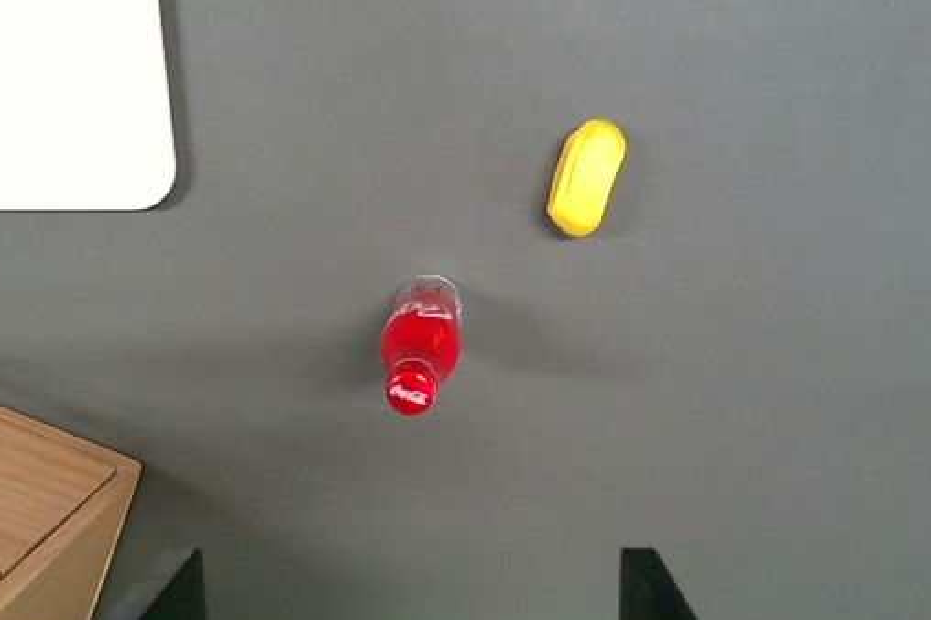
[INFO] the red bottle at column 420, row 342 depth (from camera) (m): 0.42
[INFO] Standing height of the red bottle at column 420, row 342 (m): 0.18
